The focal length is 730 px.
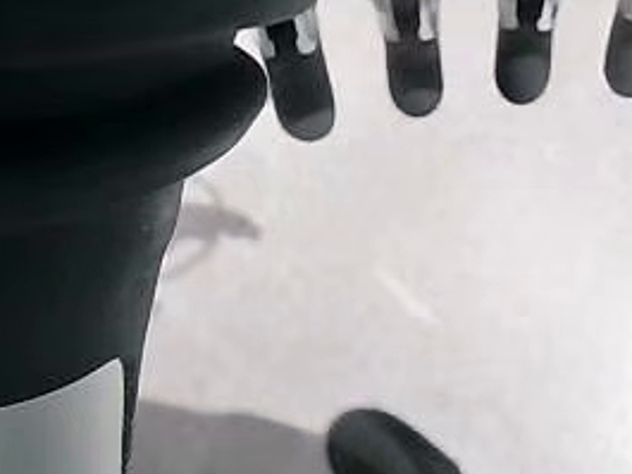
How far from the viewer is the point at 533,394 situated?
1.828ft

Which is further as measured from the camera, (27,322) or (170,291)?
(170,291)

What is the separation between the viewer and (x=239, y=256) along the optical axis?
0.639 metres

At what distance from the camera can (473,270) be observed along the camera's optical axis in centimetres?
58.4

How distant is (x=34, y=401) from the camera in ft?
0.194

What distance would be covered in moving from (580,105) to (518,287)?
16.2 cm

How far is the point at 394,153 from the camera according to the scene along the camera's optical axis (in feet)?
2.022

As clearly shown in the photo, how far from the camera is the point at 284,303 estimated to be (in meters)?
0.623

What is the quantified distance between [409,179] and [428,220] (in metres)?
0.039

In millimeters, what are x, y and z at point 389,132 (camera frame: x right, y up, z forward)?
(64, 90, 620)

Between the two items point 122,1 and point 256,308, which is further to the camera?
point 256,308

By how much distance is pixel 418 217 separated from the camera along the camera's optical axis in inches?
23.75

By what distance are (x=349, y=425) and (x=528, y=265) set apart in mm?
189

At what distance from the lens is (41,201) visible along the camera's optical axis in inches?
1.94

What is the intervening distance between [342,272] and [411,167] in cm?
10.5

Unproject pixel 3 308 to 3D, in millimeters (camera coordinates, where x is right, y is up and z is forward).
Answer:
(-20, -5, 54)

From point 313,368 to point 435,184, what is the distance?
0.589ft

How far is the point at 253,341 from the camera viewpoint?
0.626m

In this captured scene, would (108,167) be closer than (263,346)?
Yes

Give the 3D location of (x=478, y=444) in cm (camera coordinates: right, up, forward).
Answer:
(12.7, -16.2, 56.4)

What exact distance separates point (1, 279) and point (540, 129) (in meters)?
0.579
